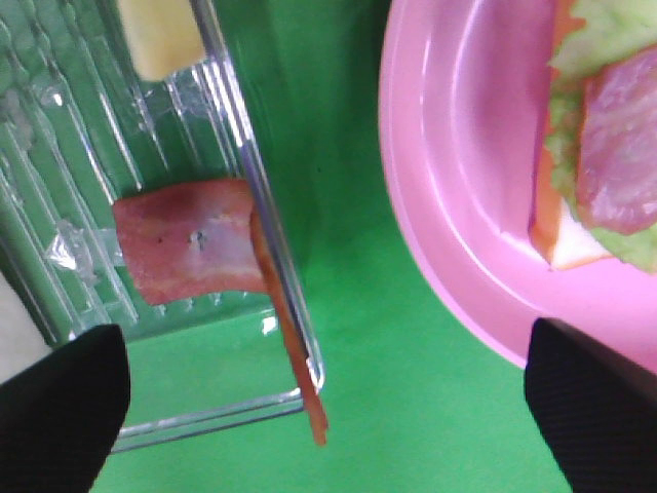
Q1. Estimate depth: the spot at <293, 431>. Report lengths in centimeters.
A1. 21.6 centimeters

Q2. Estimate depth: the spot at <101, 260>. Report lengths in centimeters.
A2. 18.4 centimeters

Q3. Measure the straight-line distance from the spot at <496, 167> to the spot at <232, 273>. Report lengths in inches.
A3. 3.9 inches

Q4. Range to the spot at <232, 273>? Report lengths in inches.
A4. 7.2 inches

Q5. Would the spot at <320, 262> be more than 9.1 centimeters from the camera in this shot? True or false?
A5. True

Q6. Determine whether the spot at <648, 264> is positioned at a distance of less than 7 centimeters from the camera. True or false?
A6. False

